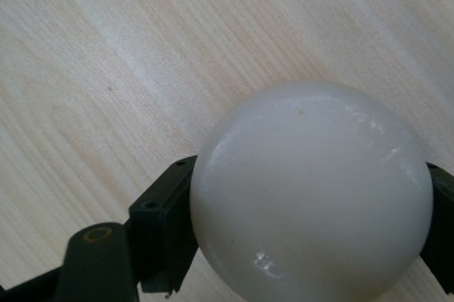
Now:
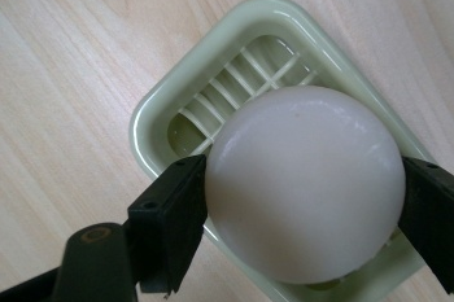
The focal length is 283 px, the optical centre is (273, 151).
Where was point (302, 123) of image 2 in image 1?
moved
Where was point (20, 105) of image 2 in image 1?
out of view
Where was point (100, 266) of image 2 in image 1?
on the gripper
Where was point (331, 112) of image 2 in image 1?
moved
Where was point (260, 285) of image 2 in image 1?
out of view
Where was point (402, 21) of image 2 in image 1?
out of view
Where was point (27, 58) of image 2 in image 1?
out of view
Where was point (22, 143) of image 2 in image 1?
out of view
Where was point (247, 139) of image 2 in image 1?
moved
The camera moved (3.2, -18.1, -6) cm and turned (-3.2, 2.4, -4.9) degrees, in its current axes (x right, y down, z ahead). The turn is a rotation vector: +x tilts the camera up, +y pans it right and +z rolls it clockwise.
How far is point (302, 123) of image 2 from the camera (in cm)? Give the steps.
In image 1: it moved, so can't triangulate
Depth ≈ 7.0 cm
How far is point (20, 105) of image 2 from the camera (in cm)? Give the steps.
In image 1: out of view, so can't triangulate
Depth ≈ 13.9 cm
